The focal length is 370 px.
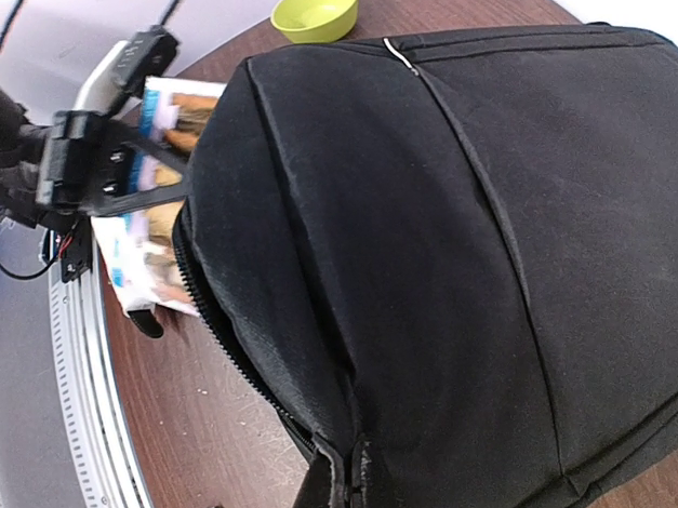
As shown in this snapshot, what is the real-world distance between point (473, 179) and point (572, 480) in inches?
8.55

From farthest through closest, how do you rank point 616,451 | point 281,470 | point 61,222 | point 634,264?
point 61,222
point 281,470
point 634,264
point 616,451

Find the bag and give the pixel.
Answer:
(446, 232)

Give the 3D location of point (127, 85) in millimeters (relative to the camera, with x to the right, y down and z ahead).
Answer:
(-146, -115, 206)

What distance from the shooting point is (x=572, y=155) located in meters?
0.240

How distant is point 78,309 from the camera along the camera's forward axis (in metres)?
0.409

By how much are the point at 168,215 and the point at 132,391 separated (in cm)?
25.1

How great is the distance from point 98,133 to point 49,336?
0.403m

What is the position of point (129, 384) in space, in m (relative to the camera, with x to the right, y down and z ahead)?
(-0.237, 0.147, 0.350)

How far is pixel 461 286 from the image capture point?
8.28 inches

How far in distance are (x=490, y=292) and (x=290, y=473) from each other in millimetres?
222

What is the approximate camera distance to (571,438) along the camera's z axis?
177mm

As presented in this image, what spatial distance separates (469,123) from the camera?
25.9cm

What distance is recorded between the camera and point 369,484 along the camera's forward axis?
6.6 cm

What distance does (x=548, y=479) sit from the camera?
172 millimetres

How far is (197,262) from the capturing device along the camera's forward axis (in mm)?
122

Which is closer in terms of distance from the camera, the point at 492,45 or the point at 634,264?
the point at 634,264

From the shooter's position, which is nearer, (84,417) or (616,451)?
(616,451)
